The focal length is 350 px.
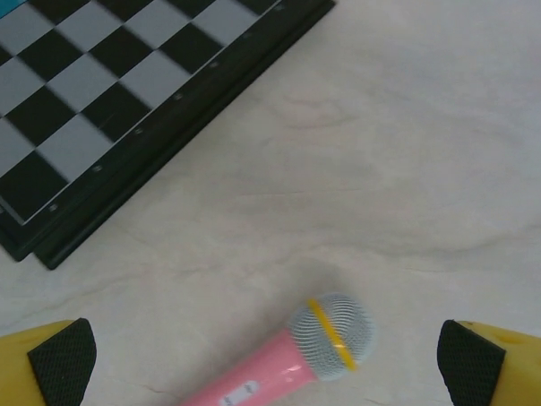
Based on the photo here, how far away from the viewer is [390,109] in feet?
1.04

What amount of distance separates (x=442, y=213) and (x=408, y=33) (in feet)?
0.60

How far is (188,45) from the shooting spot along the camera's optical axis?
0.929ft

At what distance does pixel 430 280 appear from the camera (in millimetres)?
268

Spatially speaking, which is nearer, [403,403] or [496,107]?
[403,403]

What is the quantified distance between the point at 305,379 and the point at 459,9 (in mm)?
376

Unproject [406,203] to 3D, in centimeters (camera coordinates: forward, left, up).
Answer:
(28.8, -11.0, -0.1)

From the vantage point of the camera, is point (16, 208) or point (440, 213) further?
point (440, 213)

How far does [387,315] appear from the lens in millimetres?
258

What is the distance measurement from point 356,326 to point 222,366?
10.0 cm

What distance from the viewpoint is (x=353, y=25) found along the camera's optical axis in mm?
347

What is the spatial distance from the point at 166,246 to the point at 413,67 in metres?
0.28

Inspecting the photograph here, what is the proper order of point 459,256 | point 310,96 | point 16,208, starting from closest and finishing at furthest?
point 16,208 → point 459,256 → point 310,96

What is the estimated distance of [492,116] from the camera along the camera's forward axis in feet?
1.04

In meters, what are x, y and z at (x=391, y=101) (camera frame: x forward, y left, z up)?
(0.319, -0.109, 0.091)

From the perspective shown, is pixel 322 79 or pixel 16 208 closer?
pixel 16 208

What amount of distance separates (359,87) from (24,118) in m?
0.28

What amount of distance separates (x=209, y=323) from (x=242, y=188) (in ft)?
0.35

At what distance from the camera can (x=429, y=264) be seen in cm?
27.2

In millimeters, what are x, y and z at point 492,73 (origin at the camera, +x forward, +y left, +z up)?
(333, -208, 121)

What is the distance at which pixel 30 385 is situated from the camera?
0.07 metres

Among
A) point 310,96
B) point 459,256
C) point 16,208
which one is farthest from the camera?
point 310,96

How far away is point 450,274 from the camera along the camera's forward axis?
0.885 feet
